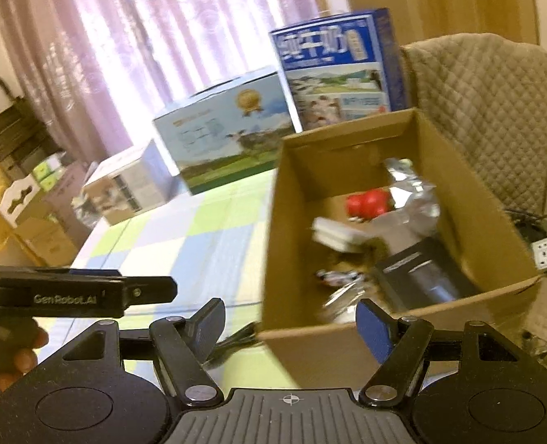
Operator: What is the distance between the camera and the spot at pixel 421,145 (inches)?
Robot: 16.8 inches
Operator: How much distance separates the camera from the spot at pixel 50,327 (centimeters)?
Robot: 50.3 centimeters
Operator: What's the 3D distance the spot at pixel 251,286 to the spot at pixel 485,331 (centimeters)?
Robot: 37.2 centimeters
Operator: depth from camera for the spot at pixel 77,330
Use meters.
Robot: 0.472 meters
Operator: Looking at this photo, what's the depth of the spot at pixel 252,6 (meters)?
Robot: 1.186 meters
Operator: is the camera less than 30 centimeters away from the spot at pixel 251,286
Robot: No
